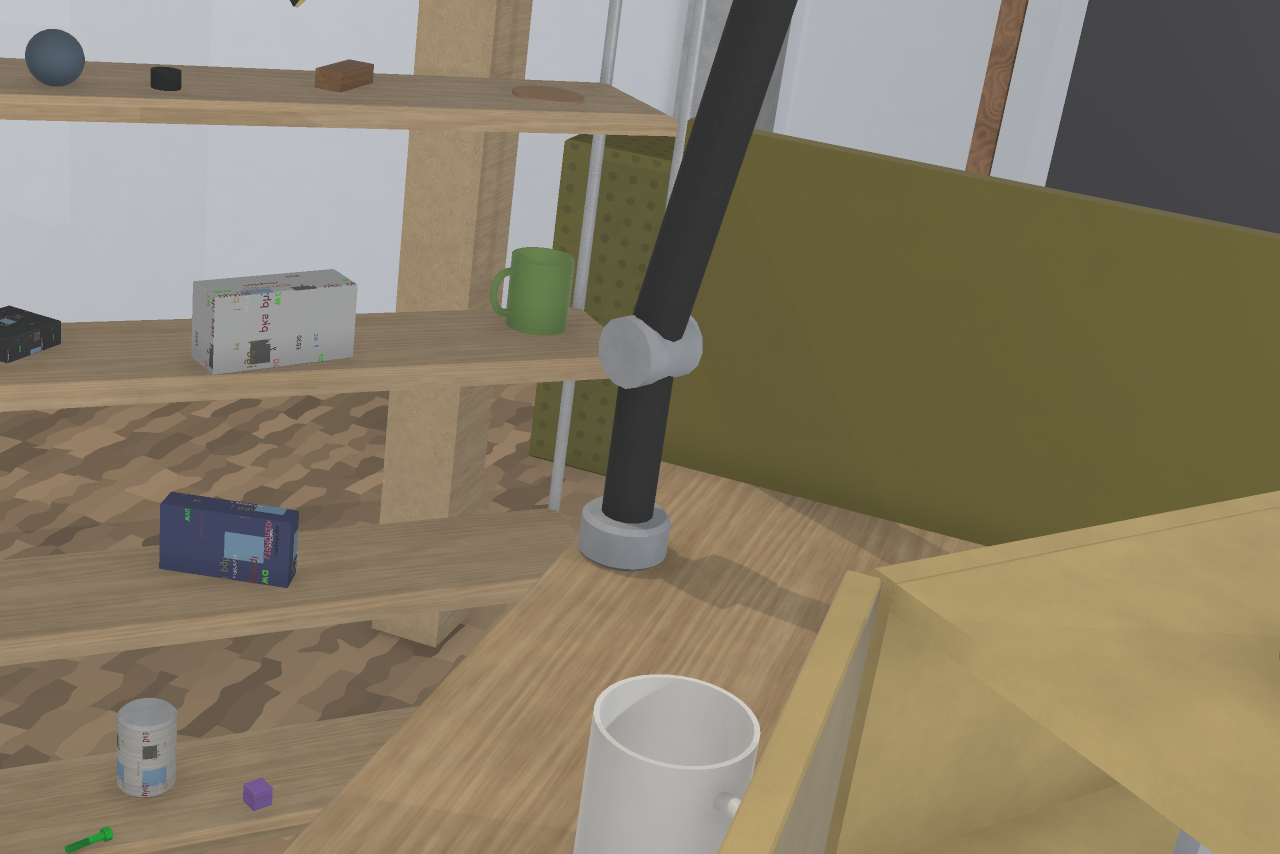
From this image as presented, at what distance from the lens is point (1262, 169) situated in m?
2.50

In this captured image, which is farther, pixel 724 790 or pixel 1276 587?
pixel 724 790

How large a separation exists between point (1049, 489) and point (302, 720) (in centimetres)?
134.6

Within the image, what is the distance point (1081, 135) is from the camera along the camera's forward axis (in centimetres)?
257.1

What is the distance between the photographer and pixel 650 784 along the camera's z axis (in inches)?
30.10

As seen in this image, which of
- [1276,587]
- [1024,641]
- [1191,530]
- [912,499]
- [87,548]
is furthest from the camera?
[87,548]

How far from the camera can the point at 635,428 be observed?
3.754ft

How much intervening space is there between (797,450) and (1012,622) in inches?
30.06

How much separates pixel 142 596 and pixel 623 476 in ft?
3.16

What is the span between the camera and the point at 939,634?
1.863 feet

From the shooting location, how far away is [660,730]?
0.85 metres

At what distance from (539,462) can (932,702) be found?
8.566 ft

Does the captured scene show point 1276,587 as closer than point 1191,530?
Yes

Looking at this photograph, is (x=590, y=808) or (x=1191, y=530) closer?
(x=1191, y=530)

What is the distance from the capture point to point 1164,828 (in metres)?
0.70

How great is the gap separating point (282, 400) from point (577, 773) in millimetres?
2525

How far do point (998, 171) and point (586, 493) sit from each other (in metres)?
1.71

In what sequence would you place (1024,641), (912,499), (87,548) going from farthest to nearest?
(87,548), (912,499), (1024,641)

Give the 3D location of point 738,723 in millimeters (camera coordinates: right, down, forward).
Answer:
(52, 156, 823)

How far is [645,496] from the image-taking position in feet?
3.83

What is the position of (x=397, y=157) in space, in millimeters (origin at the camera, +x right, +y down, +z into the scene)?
(-527, -586, 3407)

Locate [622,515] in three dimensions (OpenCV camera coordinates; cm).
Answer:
(-1.3, 6.6, 117.1)

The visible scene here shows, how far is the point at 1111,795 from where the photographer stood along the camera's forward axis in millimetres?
718
